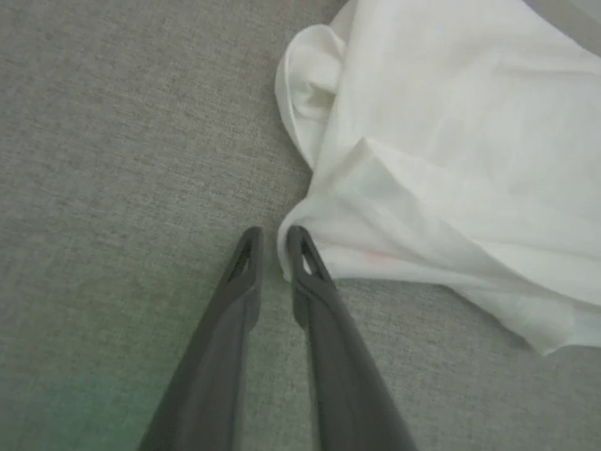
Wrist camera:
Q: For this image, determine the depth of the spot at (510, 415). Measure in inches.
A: approx. 5.2 in
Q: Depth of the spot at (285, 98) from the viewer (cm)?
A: approx. 12.0 cm
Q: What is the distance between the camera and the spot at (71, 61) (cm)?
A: approx. 9.9 cm
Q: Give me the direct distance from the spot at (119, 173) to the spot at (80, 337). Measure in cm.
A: approx. 5.4 cm
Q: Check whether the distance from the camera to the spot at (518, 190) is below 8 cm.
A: no
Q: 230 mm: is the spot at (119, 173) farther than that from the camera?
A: no
